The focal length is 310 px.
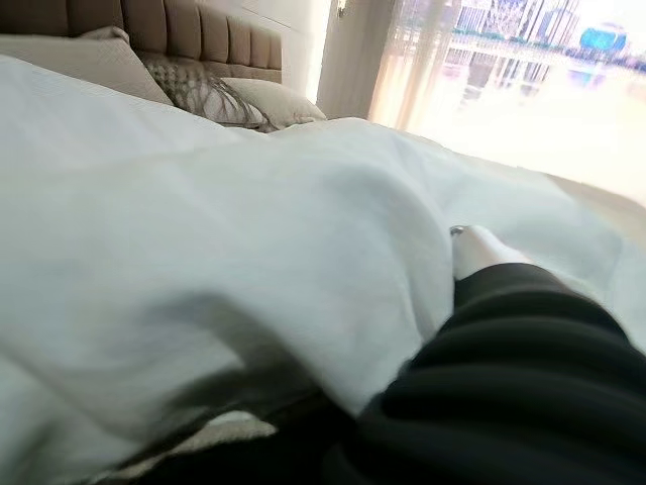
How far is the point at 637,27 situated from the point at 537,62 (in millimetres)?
511

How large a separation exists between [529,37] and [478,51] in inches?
11.61

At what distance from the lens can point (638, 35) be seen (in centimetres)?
181.0

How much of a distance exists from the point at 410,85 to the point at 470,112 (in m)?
0.509

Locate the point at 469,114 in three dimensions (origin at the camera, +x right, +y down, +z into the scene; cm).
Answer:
(118.3, -99.6, 240.0)

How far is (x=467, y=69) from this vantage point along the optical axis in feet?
7.432

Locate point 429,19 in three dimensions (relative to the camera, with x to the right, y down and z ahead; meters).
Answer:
(0.802, -1.582, 2.208)

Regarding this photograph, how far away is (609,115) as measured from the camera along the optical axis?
2.049 m

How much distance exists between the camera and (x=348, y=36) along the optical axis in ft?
7.741

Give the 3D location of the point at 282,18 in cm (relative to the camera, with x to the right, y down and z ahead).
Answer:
(-20.7, -140.7, 195.4)

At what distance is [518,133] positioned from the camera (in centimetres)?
232.9

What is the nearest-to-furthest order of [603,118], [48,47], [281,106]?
[48,47] < [281,106] < [603,118]

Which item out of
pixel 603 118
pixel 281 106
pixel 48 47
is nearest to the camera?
pixel 48 47

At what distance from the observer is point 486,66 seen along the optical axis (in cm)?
221.1

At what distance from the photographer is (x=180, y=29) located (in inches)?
47.67

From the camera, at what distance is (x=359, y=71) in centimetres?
250.2

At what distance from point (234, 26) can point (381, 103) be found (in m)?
1.499

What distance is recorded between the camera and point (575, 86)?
2051 mm

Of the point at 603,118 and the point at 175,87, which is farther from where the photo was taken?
the point at 603,118

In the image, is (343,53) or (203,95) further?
(343,53)

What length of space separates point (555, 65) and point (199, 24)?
7.217 feet

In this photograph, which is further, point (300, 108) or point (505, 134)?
point (505, 134)

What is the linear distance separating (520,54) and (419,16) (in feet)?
2.395
